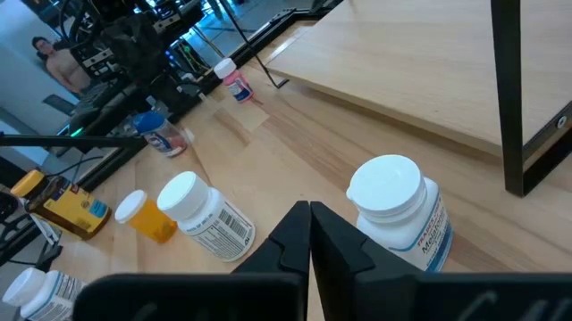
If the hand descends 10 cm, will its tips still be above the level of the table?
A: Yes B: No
A: Yes
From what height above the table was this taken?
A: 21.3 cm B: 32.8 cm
A: 21.3 cm
